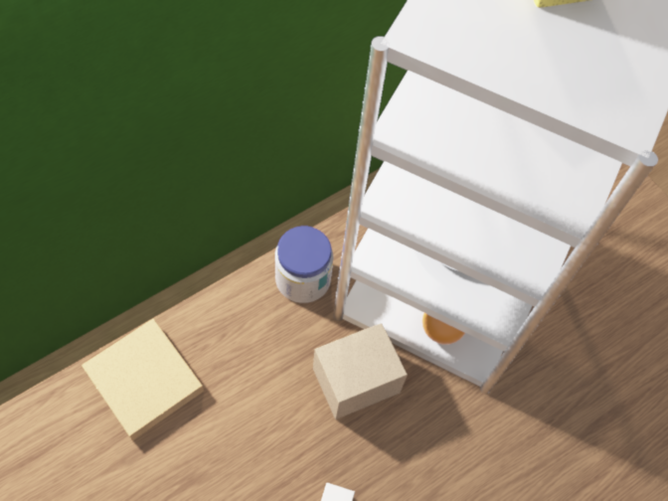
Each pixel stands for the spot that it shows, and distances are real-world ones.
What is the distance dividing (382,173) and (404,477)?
40.5 centimetres

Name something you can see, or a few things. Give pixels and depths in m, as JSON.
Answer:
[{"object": "box", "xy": [359, 371], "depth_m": 1.065}, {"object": "jar", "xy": [303, 264], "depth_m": 1.109}]

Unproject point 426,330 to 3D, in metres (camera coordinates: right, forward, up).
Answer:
(0.124, 1.125, -0.106)

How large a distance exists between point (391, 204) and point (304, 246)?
22.5 cm

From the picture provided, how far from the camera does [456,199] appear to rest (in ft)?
3.064

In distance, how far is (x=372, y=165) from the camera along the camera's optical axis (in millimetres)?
2106

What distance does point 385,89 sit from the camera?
6.014ft

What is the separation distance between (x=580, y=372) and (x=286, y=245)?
43.9 centimetres

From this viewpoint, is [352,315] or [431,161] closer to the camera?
[431,161]

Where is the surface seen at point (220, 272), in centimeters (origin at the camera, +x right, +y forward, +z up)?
(-26.9, 199.2, -5.3)

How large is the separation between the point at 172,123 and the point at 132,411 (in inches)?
22.73

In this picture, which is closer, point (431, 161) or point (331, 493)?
point (431, 161)

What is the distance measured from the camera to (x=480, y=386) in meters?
1.145

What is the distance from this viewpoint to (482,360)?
1.145m

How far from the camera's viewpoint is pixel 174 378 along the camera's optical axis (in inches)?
43.45

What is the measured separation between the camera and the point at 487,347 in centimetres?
115.4

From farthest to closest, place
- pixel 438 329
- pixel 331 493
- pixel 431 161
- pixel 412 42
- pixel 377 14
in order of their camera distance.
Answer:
pixel 377 14
pixel 438 329
pixel 331 493
pixel 431 161
pixel 412 42

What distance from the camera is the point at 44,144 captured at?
4.306ft
